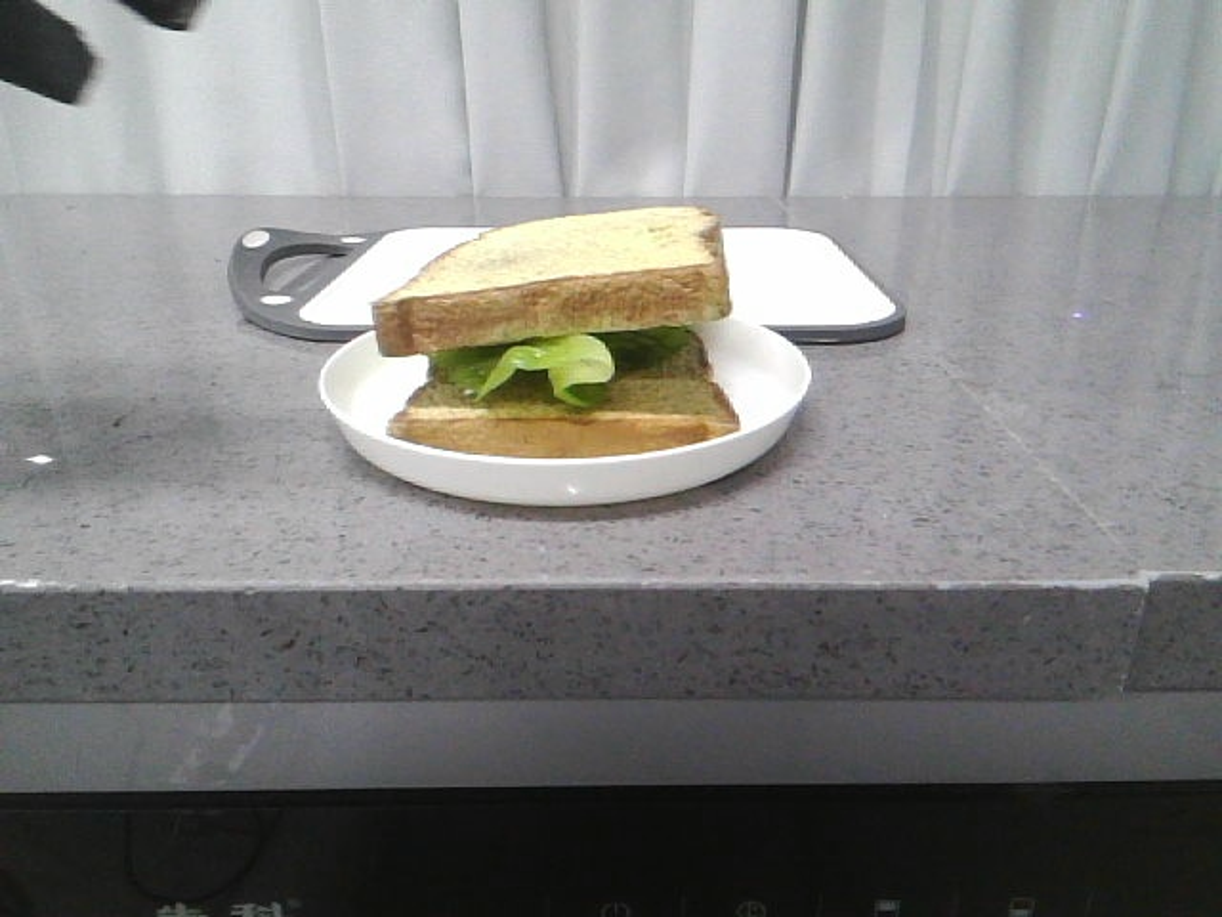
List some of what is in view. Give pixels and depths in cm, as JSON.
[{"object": "green lettuce leaf", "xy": [482, 369], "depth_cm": 31.6}, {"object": "white round plate", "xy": [361, 388], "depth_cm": 37.1}, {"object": "white grey curtain", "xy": [195, 100], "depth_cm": 83.0}]
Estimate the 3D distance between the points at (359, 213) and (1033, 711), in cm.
72.1
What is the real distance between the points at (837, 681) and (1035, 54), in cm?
78.2
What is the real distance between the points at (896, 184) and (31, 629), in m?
0.780
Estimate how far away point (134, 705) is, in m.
0.297
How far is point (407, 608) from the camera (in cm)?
26.0
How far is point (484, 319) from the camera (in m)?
0.297
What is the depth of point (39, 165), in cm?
83.9
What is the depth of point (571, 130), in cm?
85.1
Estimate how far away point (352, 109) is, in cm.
81.3
